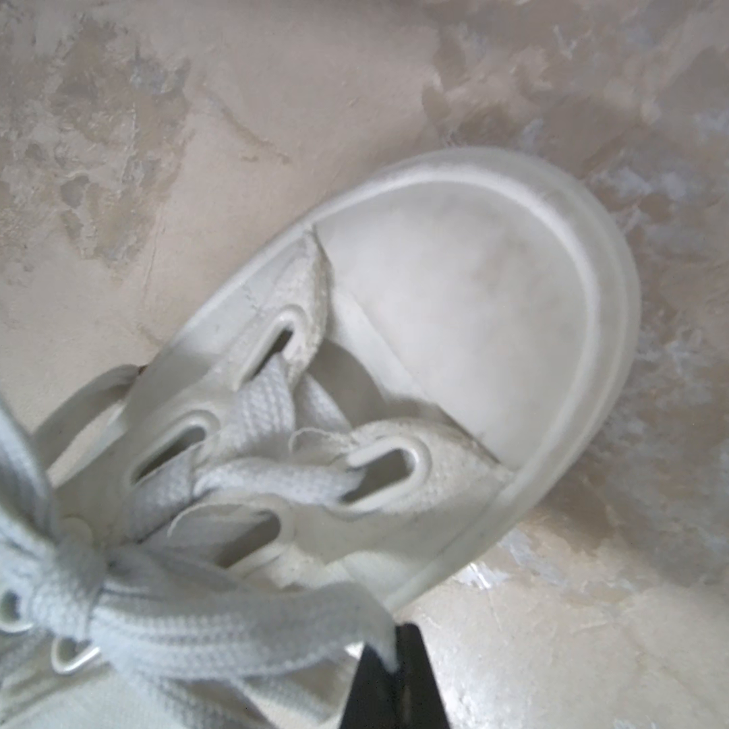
[INFO] the white sneaker @ (164,588) depth (from camera): 8.5 cm
[INFO] the knot @ (65,585) width (real): 1.2 cm
[INFO] the knot @ (65,585) depth: 8.2 cm
[INFO] Euclidean the knot @ (65,585)–the white sneaker @ (164,588): 1.7 cm
